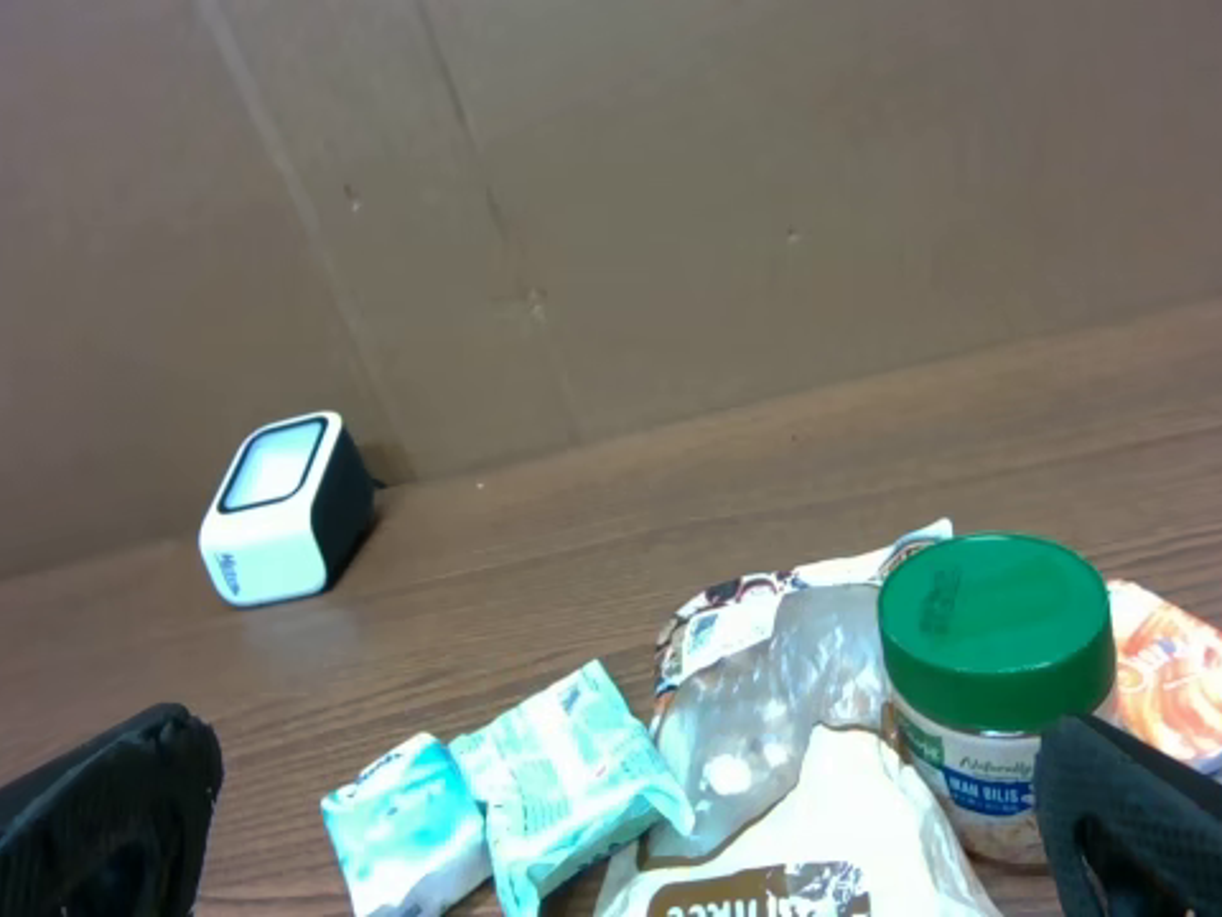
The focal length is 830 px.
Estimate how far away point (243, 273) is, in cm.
62.7
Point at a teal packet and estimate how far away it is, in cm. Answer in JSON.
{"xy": [574, 785], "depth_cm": 30.6}
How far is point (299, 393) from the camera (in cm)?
67.0
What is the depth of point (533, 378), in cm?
63.7
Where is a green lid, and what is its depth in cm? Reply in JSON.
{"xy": [996, 627], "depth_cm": 23.4}
